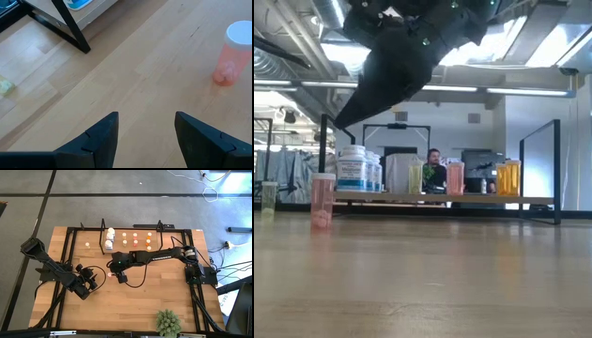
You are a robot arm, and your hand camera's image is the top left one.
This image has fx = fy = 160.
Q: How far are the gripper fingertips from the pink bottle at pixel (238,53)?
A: It's 10 cm.
